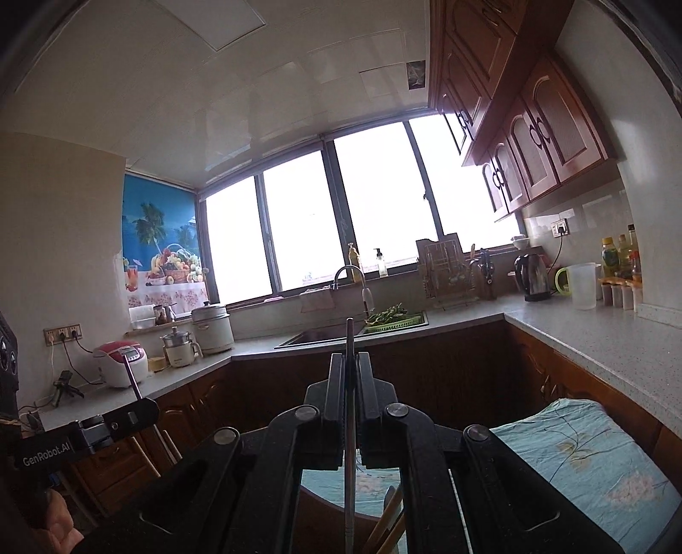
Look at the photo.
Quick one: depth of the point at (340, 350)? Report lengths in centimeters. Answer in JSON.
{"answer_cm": 117.5}
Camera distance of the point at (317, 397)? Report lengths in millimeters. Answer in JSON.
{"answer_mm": 93}
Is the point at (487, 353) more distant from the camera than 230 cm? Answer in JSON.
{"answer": false}
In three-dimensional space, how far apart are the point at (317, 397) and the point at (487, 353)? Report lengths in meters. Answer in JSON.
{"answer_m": 1.154}
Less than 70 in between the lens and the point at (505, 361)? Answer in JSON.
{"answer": true}
